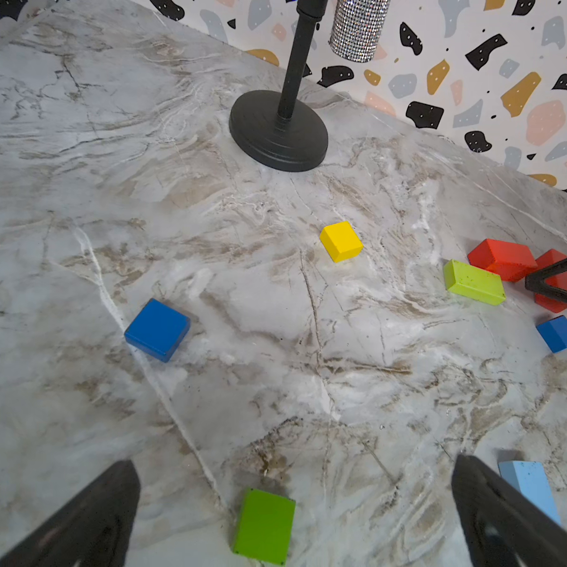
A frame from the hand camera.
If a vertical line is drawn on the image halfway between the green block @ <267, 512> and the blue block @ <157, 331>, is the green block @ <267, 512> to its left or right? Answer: right
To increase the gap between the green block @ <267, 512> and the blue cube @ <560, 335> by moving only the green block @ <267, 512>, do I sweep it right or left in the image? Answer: left
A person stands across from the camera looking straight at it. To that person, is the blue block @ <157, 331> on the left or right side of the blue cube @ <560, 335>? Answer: right
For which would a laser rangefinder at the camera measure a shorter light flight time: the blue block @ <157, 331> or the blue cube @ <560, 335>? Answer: the blue block
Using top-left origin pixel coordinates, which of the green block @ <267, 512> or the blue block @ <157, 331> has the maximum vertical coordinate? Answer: the green block
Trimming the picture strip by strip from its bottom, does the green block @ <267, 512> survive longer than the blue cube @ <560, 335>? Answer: no
